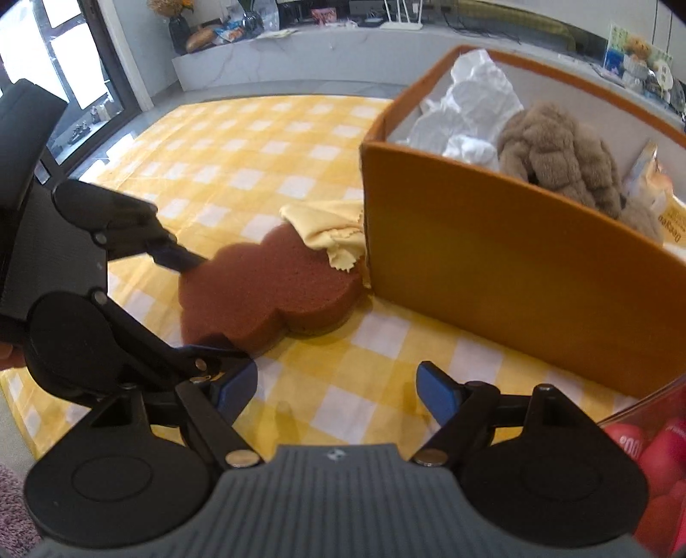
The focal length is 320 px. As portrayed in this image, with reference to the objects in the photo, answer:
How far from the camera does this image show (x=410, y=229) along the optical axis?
0.483 ft

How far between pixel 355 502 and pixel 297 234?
165 mm

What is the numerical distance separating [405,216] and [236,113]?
41.4 cm

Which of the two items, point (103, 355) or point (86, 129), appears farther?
point (86, 129)

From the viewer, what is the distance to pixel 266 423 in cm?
17.4

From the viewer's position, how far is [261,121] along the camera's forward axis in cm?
39.0

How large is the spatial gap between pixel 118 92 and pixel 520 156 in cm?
265.6

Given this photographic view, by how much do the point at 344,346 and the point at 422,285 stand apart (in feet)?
0.197

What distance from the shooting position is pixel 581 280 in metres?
0.110

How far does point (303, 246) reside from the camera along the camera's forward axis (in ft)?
0.614

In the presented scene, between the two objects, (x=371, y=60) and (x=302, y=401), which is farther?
(x=371, y=60)

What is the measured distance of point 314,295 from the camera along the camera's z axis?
171 mm

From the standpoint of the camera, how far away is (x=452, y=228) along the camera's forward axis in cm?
13.2

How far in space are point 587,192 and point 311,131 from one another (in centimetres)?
31.2

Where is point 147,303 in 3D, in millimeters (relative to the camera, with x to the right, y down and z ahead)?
(-161, 11, 236)

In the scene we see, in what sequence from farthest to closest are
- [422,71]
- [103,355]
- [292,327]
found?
[422,71]
[292,327]
[103,355]

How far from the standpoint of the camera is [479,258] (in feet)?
0.448

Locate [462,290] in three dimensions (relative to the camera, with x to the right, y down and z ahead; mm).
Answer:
(65, 0, 161)

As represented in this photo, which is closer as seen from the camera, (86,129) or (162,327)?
(162,327)

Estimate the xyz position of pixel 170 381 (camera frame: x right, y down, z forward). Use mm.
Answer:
(-73, 40, 122)

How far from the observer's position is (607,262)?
94 millimetres

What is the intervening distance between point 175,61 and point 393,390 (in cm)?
250.4

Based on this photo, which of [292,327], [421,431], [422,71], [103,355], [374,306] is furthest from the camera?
[422,71]
